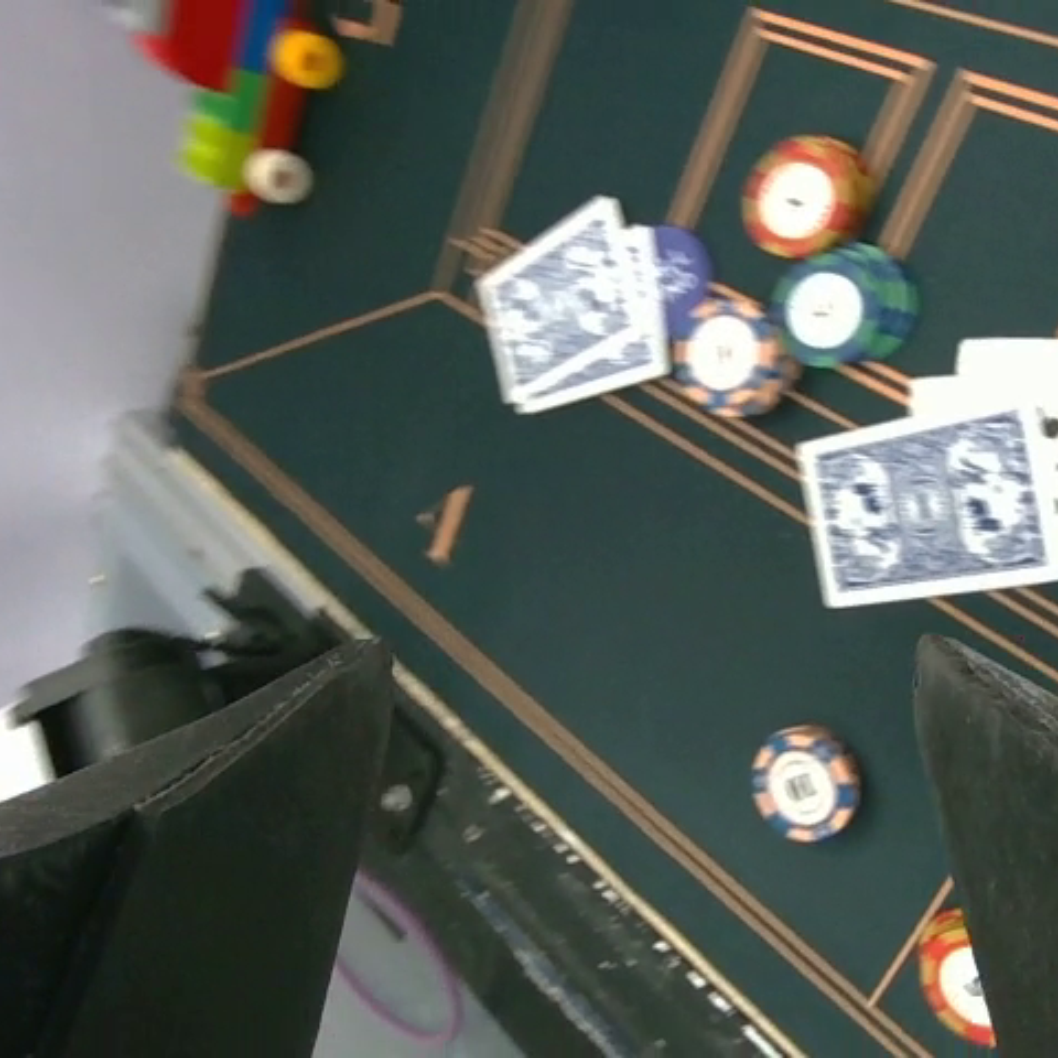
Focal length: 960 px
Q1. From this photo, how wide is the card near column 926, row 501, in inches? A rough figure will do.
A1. approx. 3 in

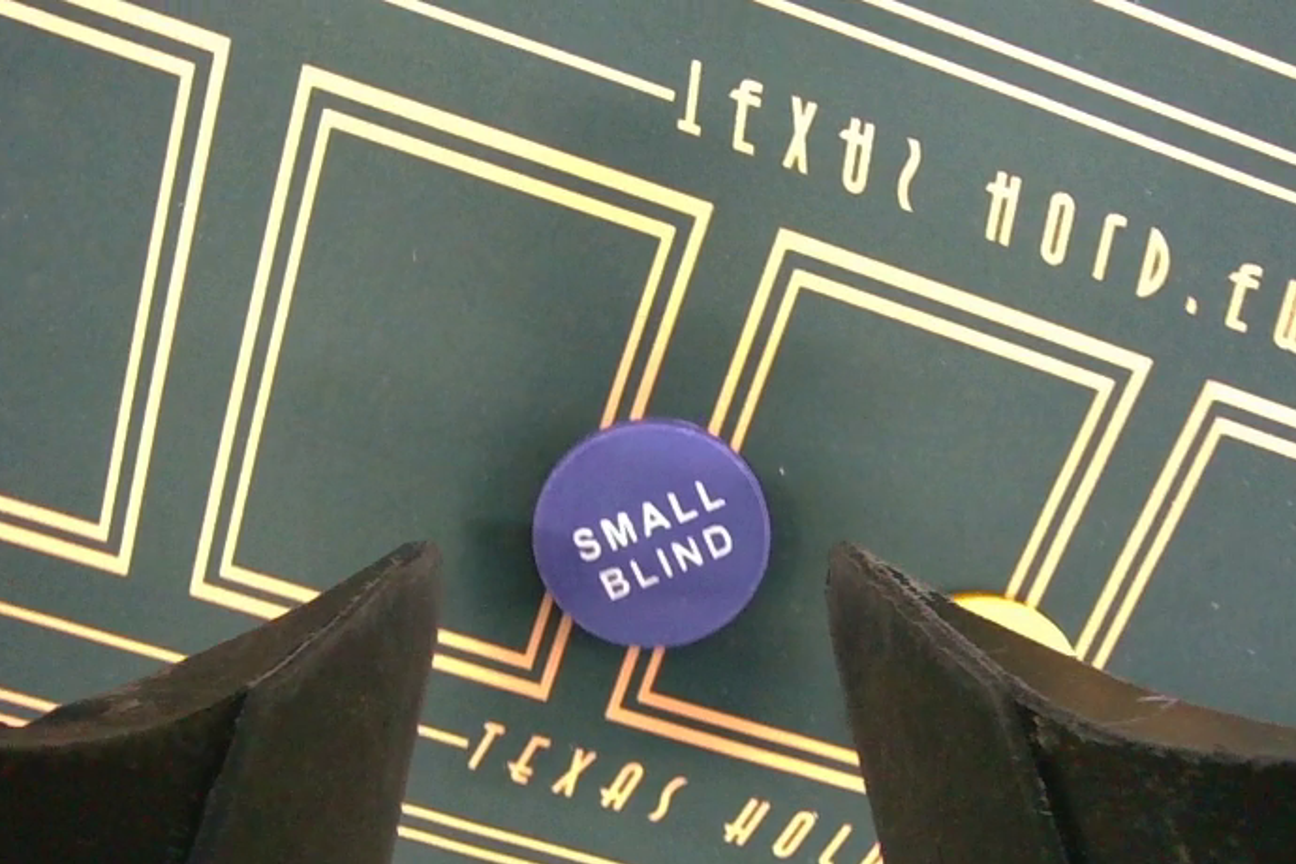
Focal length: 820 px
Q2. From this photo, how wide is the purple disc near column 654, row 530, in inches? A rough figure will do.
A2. approx. 2 in

